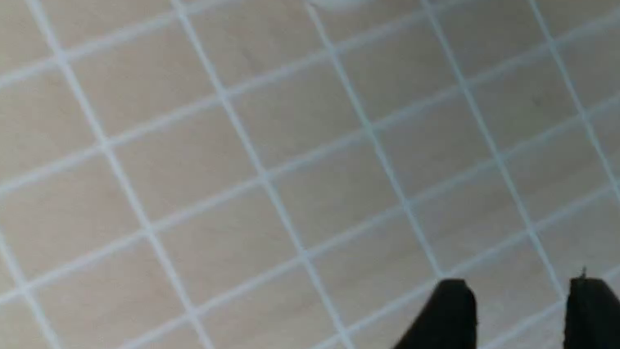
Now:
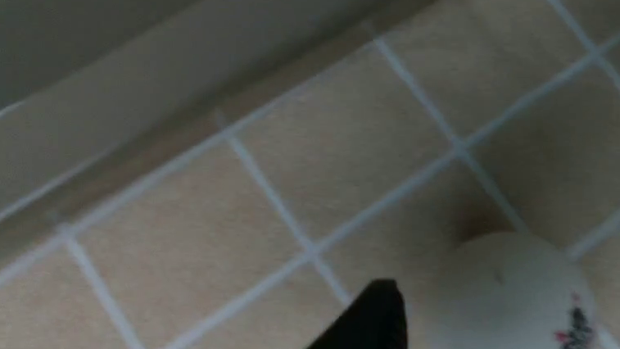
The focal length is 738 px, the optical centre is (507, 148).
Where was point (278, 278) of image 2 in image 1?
out of view
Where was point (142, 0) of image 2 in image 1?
out of view
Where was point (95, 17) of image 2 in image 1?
out of view
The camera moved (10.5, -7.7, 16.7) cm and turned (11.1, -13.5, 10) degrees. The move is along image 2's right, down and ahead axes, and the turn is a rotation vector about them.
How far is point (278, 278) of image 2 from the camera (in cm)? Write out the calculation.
Same point in image 1: out of view, so can't triangulate
Depth ~ 18.7 cm
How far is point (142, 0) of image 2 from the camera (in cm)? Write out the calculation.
Same point in image 1: out of view, so can't triangulate
Depth ~ 20.6 cm
